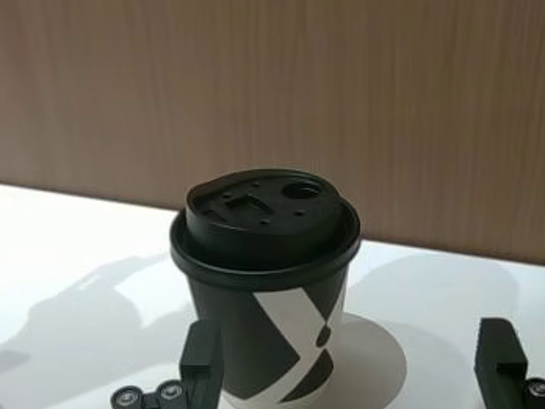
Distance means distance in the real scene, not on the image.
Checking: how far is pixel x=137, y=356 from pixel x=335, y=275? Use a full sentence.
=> In the real scene, pixel x=137, y=356 and pixel x=335, y=275 are separated by 5.9 in, point to point.
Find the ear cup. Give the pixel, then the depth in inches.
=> I can't spot any ear cup.
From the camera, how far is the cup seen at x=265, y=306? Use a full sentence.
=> The cup seen at x=265, y=306 lies at roughly 10.5 in from the camera.
